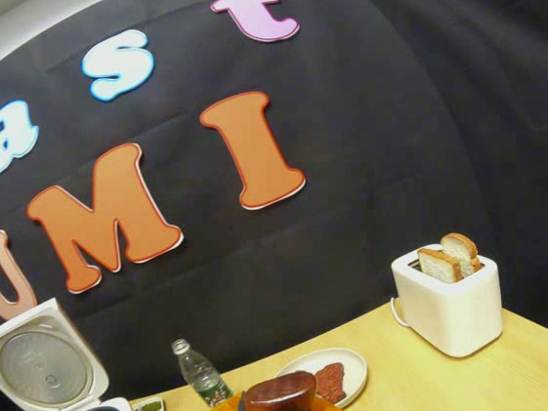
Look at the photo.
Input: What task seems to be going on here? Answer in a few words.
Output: Preparing or serving food
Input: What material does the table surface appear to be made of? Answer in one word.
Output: Wood
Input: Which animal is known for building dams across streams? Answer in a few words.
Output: The beaver
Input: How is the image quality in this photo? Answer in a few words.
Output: Slightly soft and grainy
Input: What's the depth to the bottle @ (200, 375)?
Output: About 46.6 cm.
